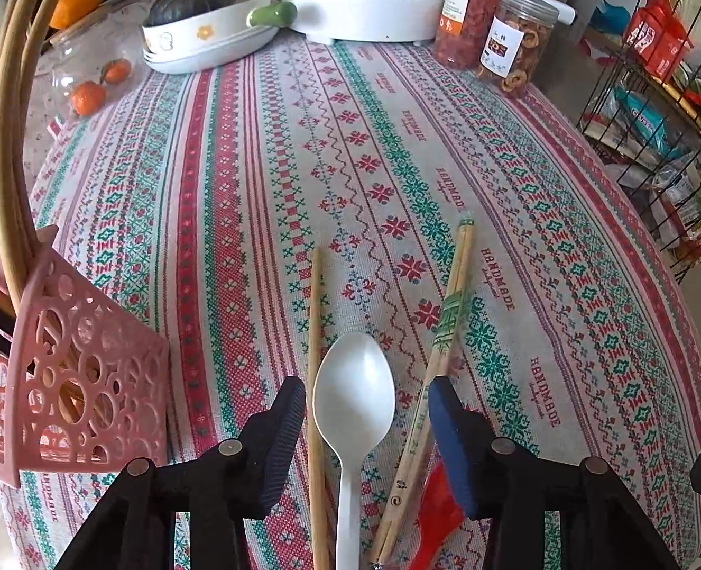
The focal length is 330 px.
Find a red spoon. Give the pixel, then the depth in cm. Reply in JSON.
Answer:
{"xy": [428, 526], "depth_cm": 11.1}

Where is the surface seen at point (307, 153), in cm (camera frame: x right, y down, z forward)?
(-3.1, -9.4, 21.7)

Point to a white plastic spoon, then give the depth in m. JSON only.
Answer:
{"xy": [352, 410], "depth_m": 0.134}

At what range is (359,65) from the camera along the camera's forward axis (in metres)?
0.28

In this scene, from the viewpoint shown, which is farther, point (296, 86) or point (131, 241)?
point (296, 86)

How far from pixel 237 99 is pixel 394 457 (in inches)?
11.87

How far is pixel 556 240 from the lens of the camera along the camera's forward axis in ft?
0.62

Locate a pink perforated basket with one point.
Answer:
(62, 395)

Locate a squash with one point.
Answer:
(189, 2)

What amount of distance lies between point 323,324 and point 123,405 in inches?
4.10

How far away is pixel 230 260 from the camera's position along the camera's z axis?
177 mm

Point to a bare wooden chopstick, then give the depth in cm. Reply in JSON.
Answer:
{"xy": [314, 333], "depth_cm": 15.6}

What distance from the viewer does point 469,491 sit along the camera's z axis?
0.06 meters

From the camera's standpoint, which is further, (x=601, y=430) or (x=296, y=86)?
(x=296, y=86)

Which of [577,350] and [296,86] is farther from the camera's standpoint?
[296,86]

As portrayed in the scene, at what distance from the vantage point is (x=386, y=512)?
0.12m

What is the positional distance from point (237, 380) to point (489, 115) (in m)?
0.29

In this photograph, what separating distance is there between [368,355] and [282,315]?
0.165 feet

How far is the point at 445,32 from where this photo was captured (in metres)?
0.26

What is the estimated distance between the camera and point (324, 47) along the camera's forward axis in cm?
30.1

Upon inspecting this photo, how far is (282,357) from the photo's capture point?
153mm

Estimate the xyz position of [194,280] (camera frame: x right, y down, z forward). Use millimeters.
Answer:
(-89, -4, 171)
